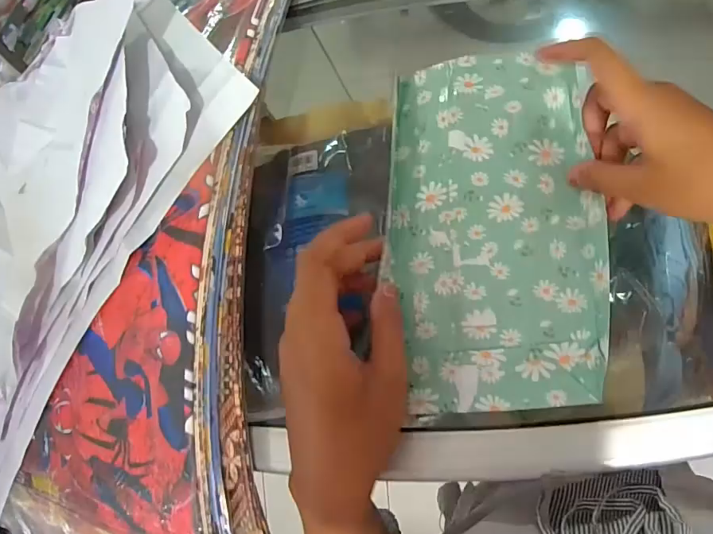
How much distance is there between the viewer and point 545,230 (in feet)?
0.800

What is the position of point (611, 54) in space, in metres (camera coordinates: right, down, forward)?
(0.114, -0.103, 0.192)

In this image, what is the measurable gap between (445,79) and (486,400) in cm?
19.4

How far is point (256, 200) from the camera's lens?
1.702 feet

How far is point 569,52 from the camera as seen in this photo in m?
0.208

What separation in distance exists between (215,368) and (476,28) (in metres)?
1.440

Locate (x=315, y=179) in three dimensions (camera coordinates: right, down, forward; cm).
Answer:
(-4.4, -8.8, 49.9)

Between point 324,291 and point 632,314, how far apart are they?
271mm

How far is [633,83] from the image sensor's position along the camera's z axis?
0.598ft

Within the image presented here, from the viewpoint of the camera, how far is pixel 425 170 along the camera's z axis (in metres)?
0.287

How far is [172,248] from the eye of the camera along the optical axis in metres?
0.306

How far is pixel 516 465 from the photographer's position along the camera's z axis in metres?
0.234

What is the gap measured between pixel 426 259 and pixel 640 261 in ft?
0.739

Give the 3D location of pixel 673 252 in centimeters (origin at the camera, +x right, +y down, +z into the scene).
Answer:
(27.7, -1.2, 36.7)

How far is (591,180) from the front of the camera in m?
0.224

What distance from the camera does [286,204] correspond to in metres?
0.507
